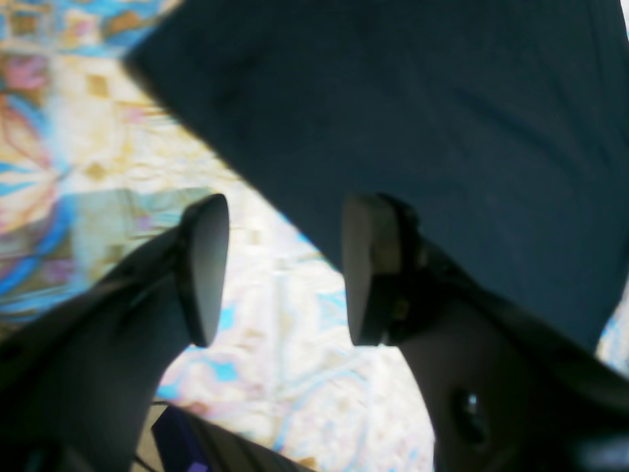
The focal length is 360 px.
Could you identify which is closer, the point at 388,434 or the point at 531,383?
the point at 531,383

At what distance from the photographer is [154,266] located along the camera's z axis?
81 mm

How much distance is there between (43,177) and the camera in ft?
0.423

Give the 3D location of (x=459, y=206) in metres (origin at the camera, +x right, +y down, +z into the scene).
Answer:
(0.119, -0.024, 0.298)

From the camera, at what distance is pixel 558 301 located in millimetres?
479

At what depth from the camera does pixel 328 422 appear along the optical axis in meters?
0.245

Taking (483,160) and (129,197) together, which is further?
(483,160)

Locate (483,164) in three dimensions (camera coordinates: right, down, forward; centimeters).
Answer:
(14.3, -6.1, 31.0)

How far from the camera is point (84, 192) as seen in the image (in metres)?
0.137

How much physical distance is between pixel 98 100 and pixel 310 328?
0.533 ft

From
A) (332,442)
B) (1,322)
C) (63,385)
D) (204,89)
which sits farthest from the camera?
(332,442)

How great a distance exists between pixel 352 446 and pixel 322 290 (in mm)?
134

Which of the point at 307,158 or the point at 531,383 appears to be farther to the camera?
the point at 307,158

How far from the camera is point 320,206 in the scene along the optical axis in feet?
0.687

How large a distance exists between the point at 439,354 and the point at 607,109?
553mm

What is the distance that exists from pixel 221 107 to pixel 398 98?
12.4 cm

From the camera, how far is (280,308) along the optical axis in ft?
0.672

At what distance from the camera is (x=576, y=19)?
1.231ft

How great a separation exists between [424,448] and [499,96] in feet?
1.058

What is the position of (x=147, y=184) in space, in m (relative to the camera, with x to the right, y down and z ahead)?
(-0.072, -0.022, 0.151)

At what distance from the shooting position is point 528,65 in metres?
0.331

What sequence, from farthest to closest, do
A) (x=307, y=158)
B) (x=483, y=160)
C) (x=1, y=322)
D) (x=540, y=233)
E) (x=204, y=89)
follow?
(x=540, y=233)
(x=483, y=160)
(x=307, y=158)
(x=204, y=89)
(x=1, y=322)

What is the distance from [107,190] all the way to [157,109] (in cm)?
4.0
